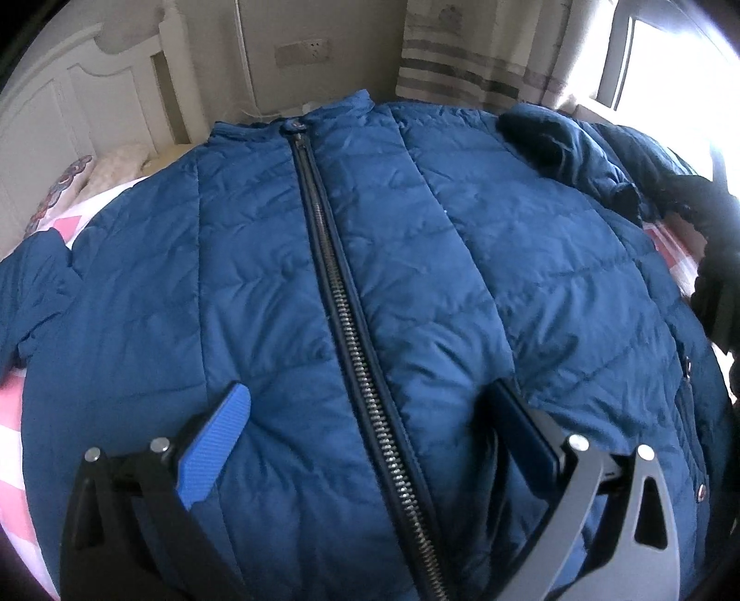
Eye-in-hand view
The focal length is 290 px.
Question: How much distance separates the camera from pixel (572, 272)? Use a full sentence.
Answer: Pixel (572, 272) lies at roughly 12.4 cm from the camera.

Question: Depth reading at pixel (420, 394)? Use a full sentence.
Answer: Along the camera's viewing axis, pixel (420, 394) is 9.6 cm out.

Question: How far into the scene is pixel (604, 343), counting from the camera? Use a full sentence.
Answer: As far as I can tell, pixel (604, 343) is 10.0 cm from the camera.

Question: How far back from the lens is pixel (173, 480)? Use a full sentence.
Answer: The image puts pixel (173, 480) at a depth of 4.9 cm.

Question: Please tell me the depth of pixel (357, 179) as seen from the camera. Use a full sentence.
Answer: In camera coordinates, pixel (357, 179) has a depth of 17.5 cm.

